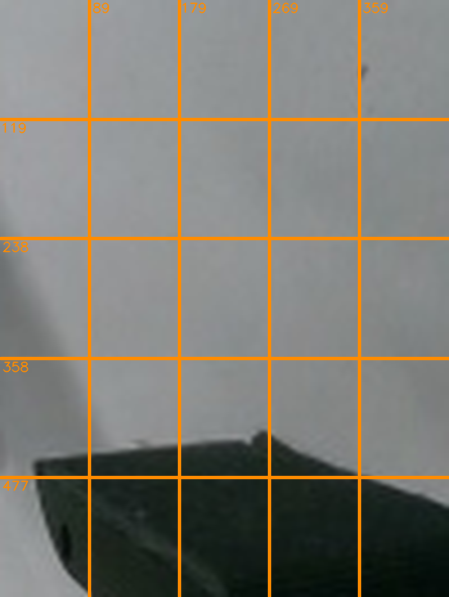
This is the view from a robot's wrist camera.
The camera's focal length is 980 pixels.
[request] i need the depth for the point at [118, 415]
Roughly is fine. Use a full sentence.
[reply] Relative to the camera, the point at [118, 415] sits at a depth of 17 cm.
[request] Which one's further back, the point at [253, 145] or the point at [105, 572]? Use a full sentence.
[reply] Comparing the point at [253, 145] with the point at [105, 572], the object at greater depth is the point at [253, 145].
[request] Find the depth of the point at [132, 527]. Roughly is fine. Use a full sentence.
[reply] Relative to the camera, the point at [132, 527] sits at a depth of 9 cm.
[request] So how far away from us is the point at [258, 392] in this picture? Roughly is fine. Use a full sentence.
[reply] In camera coordinates, the point at [258, 392] has a depth of 16 cm.
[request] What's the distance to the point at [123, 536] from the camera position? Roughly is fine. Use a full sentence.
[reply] Measured from the camera, the point at [123, 536] is 9 cm away.
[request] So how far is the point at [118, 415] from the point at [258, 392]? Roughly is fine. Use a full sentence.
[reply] The distance from the point at [118, 415] to the point at [258, 392] is 3 cm.
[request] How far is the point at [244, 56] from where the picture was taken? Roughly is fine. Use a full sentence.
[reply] The point at [244, 56] appears at a camera distance of 16 cm.
